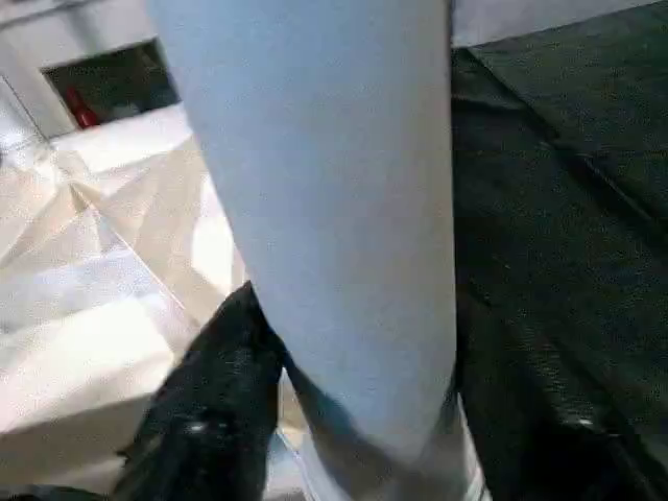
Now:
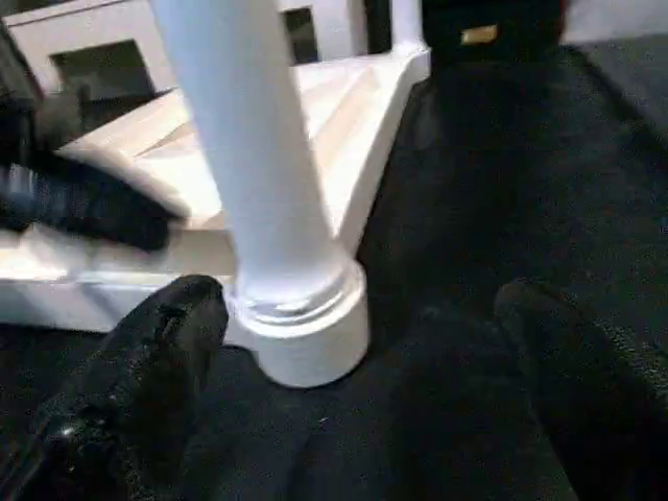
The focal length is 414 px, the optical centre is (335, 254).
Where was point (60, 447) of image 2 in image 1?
on the gripper
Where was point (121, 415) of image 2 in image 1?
on the gripper
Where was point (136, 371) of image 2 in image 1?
on the gripper
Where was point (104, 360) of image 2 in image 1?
on the gripper
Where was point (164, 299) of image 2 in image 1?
on the gripper
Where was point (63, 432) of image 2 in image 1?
on the gripper
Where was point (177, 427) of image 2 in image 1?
on the gripper
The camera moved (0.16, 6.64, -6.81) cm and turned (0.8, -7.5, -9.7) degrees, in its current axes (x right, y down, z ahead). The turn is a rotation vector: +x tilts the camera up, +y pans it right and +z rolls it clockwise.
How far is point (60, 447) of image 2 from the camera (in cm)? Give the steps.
In image 1: it moves with the camera, so can't triangulate
Depth ~ 5.7 cm
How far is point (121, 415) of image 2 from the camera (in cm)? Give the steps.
In image 1: it moves with the camera, so can't triangulate
Depth ~ 6.3 cm
